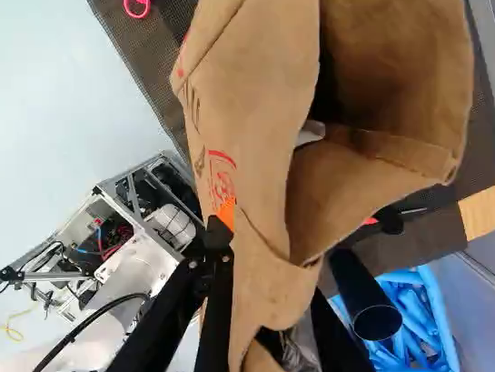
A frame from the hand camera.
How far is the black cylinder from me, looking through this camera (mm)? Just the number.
416
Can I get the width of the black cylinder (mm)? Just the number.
78
